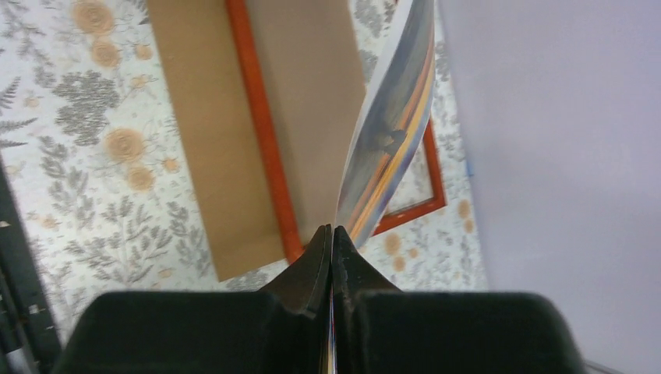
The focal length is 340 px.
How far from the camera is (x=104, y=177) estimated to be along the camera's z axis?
0.38 meters

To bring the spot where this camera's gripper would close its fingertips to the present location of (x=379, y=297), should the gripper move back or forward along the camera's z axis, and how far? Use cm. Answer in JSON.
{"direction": "back", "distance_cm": 11.7}

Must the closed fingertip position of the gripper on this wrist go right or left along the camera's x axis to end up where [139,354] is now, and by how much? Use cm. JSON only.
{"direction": "left", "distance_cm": 1.6}

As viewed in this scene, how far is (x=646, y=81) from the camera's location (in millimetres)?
444

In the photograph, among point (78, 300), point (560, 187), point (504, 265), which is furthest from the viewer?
point (504, 265)

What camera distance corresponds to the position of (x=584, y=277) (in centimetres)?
57.5

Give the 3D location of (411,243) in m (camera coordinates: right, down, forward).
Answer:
(0.144, 0.098, 0.625)

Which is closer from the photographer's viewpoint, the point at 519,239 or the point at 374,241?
the point at 374,241

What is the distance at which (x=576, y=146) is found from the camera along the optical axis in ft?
1.75

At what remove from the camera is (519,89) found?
58.5 centimetres

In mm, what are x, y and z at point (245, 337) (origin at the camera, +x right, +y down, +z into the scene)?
(-8, 13, 30)

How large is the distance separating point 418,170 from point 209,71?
395mm

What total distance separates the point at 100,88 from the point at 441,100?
0.56m

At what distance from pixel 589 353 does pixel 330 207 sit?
1.770ft

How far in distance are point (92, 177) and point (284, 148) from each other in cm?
23.6

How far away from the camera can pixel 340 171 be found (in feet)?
1.79

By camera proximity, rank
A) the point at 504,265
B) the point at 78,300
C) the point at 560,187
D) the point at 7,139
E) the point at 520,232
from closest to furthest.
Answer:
the point at 7,139, the point at 78,300, the point at 560,187, the point at 520,232, the point at 504,265

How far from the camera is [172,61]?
41.7 cm

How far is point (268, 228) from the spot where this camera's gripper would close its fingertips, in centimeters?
34.5

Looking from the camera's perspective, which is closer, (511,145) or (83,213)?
(83,213)

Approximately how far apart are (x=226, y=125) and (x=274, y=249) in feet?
0.61

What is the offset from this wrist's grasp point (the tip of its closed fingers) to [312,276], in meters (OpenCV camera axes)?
(-0.005, 0.004, -0.062)

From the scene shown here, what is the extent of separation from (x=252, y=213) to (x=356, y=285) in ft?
1.33

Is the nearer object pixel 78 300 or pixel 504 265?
pixel 78 300

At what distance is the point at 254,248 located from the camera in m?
0.47

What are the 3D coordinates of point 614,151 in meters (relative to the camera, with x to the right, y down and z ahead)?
(0.415, -0.058, 0.492)

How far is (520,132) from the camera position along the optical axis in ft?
1.98
